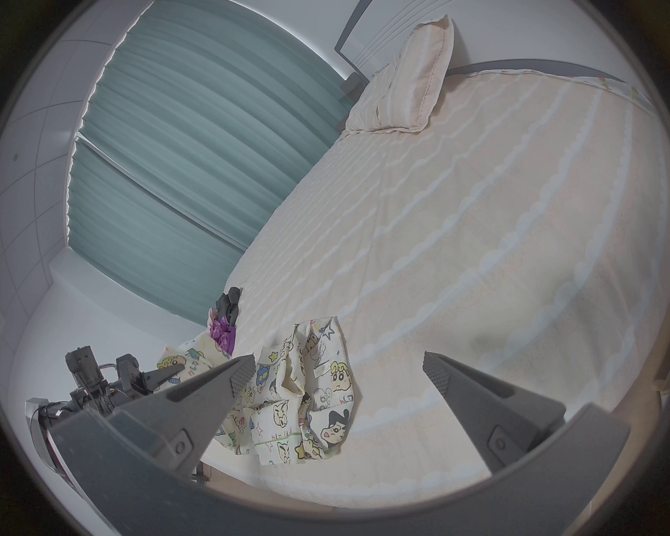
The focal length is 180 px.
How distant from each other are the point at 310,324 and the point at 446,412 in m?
0.212

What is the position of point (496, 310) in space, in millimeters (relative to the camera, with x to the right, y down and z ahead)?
(144, 38, 126)

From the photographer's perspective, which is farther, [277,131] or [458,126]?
[277,131]

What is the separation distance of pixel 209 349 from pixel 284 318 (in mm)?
170

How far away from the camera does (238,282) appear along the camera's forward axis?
1080 mm

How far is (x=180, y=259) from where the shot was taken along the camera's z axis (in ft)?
5.201

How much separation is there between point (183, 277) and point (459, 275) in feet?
7.999

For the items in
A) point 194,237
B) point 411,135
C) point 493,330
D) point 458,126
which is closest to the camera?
point 493,330

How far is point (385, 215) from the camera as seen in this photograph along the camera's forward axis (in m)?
0.302

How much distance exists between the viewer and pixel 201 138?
103.9 cm

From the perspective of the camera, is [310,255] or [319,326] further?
[310,255]

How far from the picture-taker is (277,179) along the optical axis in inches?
55.42

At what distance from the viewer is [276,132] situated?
1184 millimetres

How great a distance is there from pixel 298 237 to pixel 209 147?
1.346 metres

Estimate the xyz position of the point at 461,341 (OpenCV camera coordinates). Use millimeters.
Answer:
(116, 66, 137)

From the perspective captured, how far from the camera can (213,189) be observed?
1.310 metres

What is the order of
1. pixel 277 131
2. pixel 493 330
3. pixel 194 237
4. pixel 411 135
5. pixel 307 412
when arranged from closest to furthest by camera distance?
pixel 493 330 → pixel 307 412 → pixel 411 135 → pixel 277 131 → pixel 194 237

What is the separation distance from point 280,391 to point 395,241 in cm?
28.2

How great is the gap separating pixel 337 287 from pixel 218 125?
1.625 m

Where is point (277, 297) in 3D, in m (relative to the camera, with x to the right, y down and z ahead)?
(-0.153, 0.079, 0.474)

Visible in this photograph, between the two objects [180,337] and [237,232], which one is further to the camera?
[180,337]

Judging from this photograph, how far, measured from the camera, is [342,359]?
217 millimetres

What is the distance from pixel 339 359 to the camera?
220 millimetres
